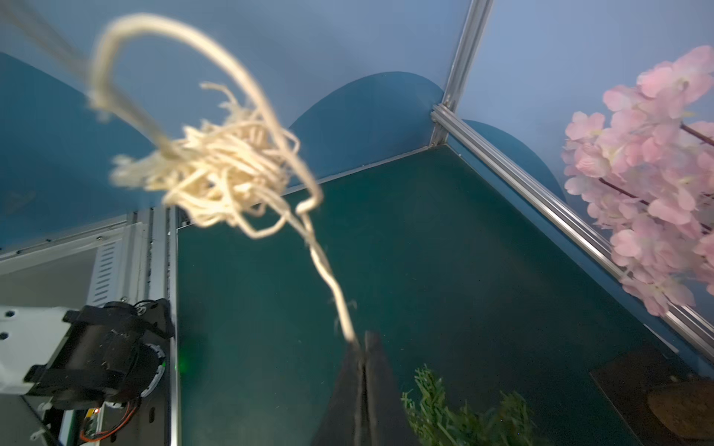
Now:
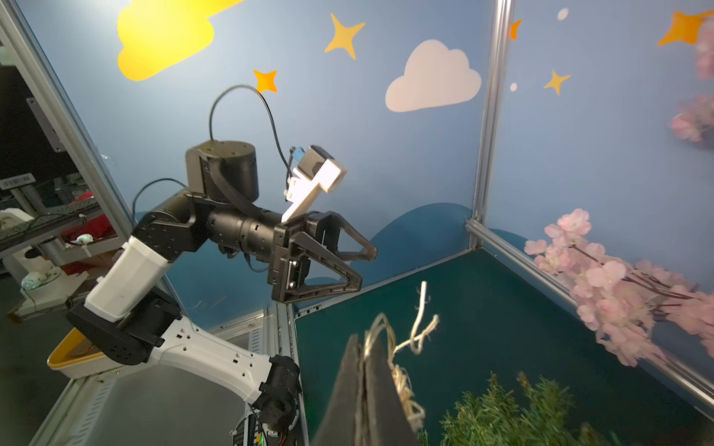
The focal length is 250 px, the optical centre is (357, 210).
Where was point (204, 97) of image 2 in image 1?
out of view
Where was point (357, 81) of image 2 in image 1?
out of view
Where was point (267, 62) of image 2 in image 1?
out of view
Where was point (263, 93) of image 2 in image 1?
out of view
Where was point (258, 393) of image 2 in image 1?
[15, 389]
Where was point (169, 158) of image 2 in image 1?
out of view
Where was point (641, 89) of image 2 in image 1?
out of view
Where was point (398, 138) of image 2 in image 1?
out of view
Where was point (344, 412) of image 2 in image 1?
on the gripper
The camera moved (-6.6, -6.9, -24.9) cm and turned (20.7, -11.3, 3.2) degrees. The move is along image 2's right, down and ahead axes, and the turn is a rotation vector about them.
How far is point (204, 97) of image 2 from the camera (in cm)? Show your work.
Same point in image 1: out of view, so can't triangulate
Depth ≈ 54.9 cm
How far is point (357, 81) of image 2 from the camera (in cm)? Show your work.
Same point in image 1: out of view, so can't triangulate
Depth ≈ 64.4 cm
